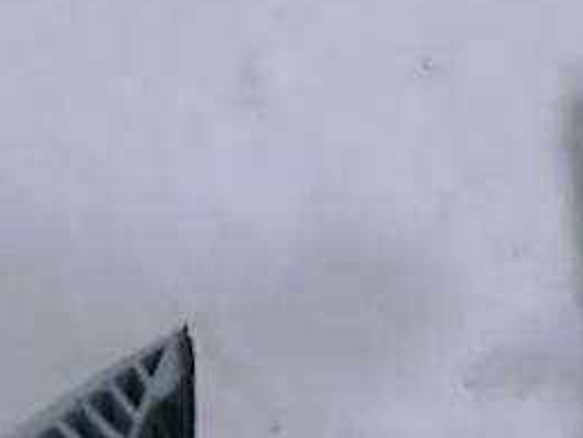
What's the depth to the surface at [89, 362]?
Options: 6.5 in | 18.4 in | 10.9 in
6.5 in
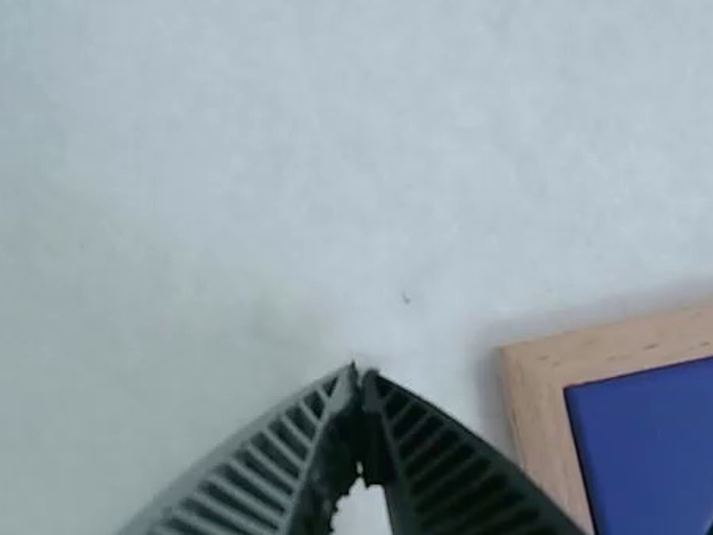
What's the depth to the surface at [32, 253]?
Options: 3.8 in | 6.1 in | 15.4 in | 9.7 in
6.1 in
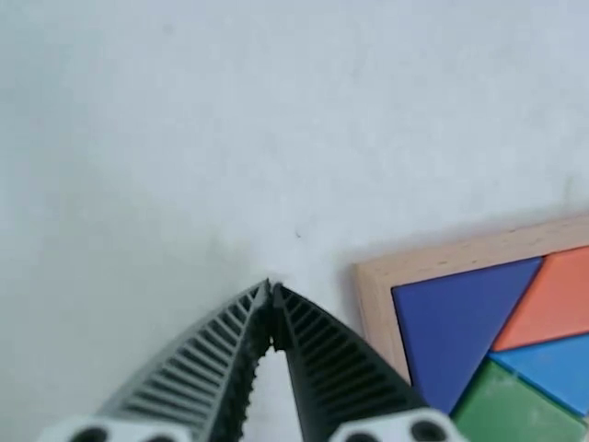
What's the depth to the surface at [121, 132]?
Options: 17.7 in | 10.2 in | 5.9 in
5.9 in
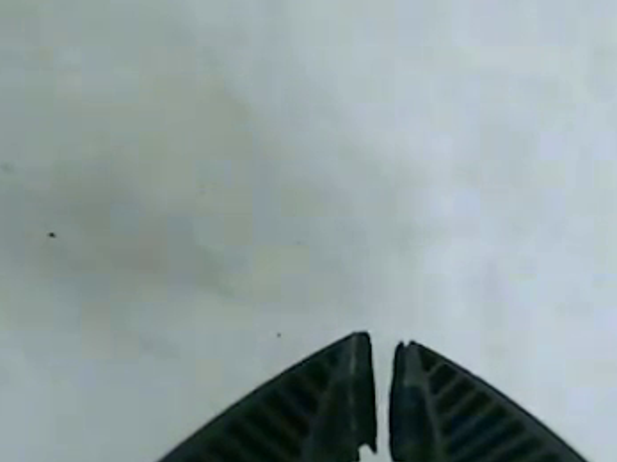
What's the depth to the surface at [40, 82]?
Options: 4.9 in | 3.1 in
4.9 in
